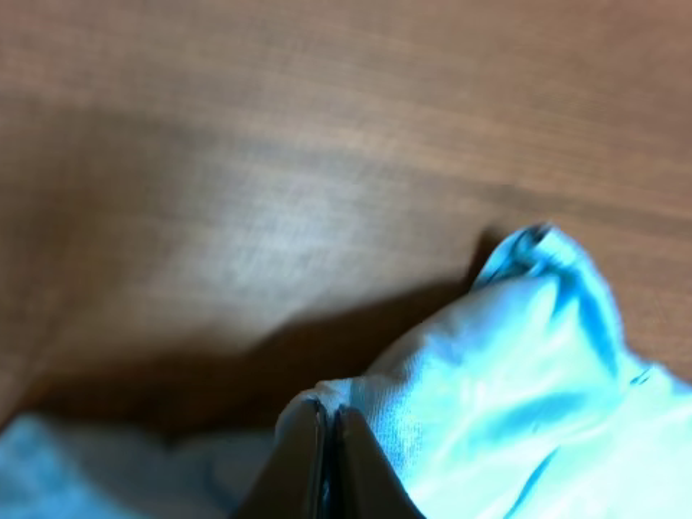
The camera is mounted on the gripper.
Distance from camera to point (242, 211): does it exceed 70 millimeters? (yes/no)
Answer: Yes
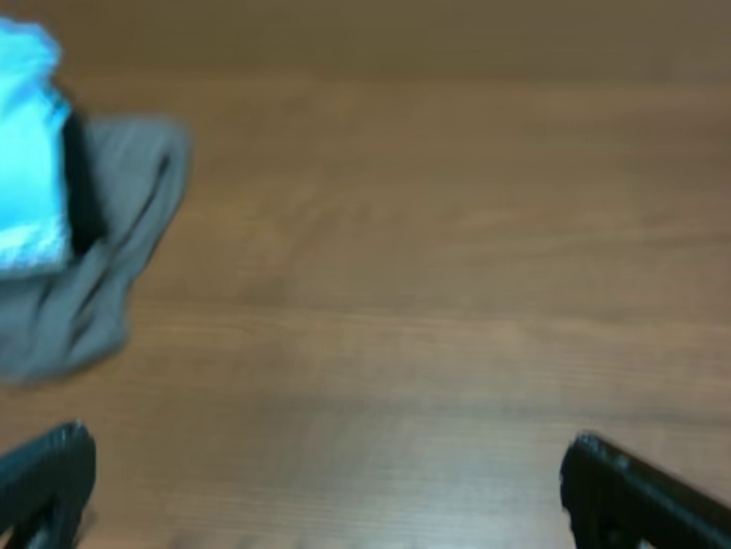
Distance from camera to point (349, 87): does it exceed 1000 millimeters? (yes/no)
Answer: No
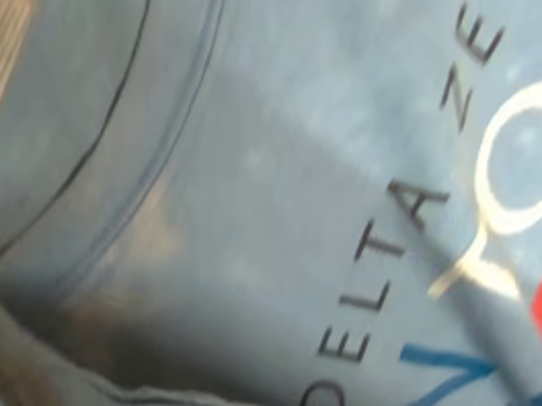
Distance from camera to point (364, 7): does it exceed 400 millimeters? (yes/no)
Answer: No
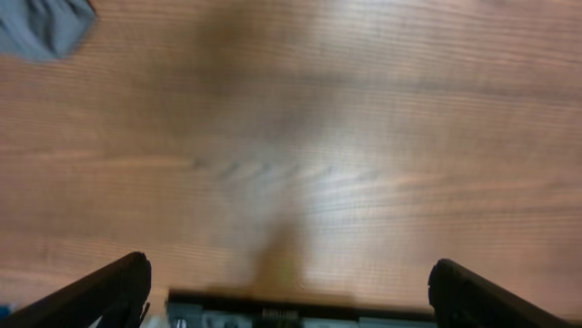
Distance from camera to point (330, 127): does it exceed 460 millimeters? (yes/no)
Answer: No
